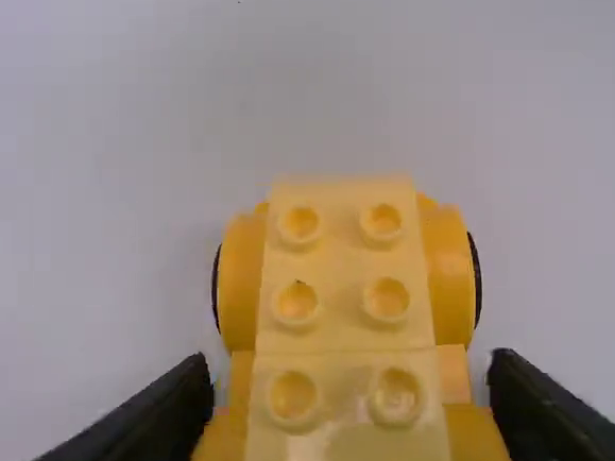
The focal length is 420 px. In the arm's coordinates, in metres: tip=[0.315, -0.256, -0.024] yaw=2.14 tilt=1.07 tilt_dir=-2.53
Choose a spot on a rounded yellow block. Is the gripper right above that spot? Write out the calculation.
Rounded yellow block: at (444, 233)
Spot straight below the gripper: (351, 374)
Error right in the picture ≈ 0.022 m
Error up in the picture ≈ 0.024 m
Picture right, in the arm's axes = (cos(yaw), sin(yaw)) = (cos(2.14), sin(2.14)) = (-0.539, 0.842)
Picture up, in the arm's axes = (-sin(yaw), cos(yaw)) = (-0.842, -0.539)
Move = error right * picture right + error up * picture up = 0.022 * (-0.539, 0.842) + 0.024 * (-0.842, -0.539) = (-0.032, 0.006) m
New position = tip + move = (0.315, -0.256) + (-0.032, 0.006) = (0.283, -0.250) m
Distance to move = sqrt((-0.032)^2 + 0.006^2) = 0.033 m
Lined up (within 0.02 m)? 0.033 >= 0.02, so no
